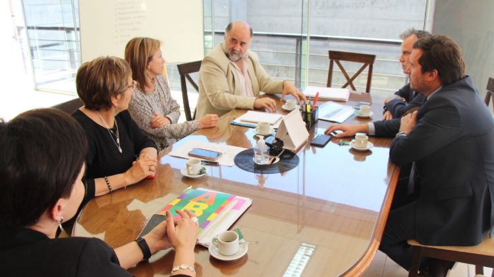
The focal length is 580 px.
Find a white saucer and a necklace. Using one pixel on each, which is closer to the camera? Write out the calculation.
White saucer: pixel (228, 258), depth ≈ 183.6 cm
Necklace: pixel (112, 132), depth ≈ 247.1 cm
Depths: 183.6 < 247.1
Answer: white saucer
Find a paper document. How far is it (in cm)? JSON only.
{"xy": [210, 146], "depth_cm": 262.6}
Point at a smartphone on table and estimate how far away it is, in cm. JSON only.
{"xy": [205, 154], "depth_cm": 249.9}
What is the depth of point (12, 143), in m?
1.514
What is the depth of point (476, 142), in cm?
234.2
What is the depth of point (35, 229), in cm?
159.1
